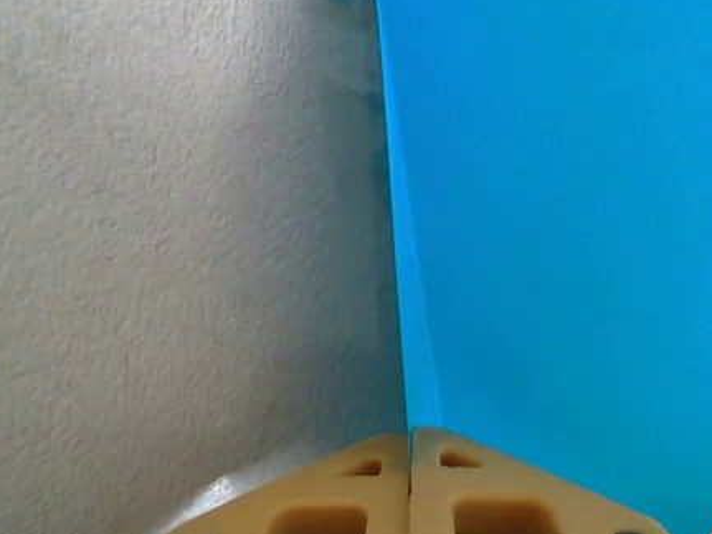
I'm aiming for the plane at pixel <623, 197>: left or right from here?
Right.
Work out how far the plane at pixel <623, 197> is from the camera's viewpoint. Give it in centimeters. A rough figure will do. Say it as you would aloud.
Ten centimetres.
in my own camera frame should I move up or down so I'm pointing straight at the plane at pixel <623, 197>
Up.
